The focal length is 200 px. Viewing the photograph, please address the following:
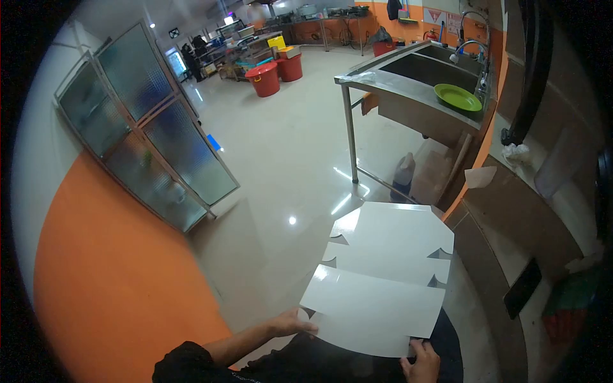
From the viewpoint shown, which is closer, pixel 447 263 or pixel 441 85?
pixel 447 263

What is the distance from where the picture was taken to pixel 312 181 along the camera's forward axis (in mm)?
1760

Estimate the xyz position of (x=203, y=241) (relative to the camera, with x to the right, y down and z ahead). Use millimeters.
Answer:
(-855, 371, 1361)

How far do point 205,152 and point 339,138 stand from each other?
1.331 meters

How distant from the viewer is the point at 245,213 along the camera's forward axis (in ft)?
5.080

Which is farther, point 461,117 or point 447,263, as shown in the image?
point 461,117

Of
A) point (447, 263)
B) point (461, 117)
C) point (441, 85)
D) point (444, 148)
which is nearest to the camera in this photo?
point (447, 263)

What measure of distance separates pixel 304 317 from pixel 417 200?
996mm

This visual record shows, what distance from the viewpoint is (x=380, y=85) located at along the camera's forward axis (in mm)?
686

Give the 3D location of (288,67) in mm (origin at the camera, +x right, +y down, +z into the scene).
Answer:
(-346, -1915, 2486)

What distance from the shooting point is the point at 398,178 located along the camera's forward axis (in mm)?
1130

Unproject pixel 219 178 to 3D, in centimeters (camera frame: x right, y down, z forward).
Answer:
(-72.5, -13.0, 141.8)

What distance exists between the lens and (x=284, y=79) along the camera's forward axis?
2698mm

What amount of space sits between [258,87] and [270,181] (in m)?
1.707

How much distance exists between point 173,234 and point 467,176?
1.540m

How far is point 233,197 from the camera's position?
5.248ft

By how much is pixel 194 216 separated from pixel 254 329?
1.348 meters

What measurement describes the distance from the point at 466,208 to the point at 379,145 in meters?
1.447

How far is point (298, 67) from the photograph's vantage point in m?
2.591

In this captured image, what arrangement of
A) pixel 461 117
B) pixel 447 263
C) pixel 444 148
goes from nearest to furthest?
pixel 447 263 < pixel 461 117 < pixel 444 148

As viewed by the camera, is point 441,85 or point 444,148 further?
point 444,148

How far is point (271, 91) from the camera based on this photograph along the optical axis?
8.205ft

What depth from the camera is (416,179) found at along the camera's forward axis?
3.411 feet
